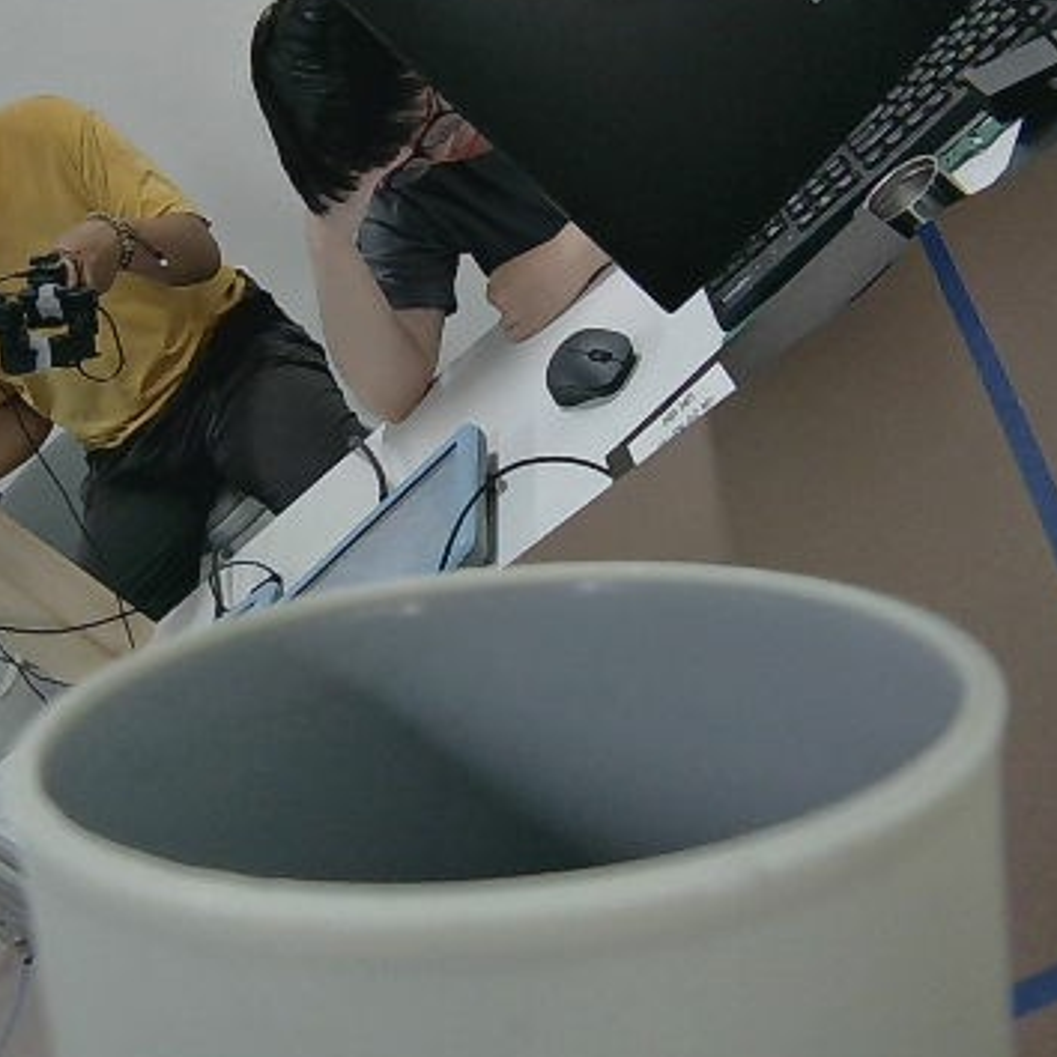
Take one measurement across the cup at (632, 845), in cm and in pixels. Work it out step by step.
Actual size: about 7.5 cm
Opposite edges: (19, 845), (998, 845)
Apparent size = 998 - 19 = 979 px
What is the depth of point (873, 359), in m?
0.66
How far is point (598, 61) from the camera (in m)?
0.74
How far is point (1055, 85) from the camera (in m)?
0.80
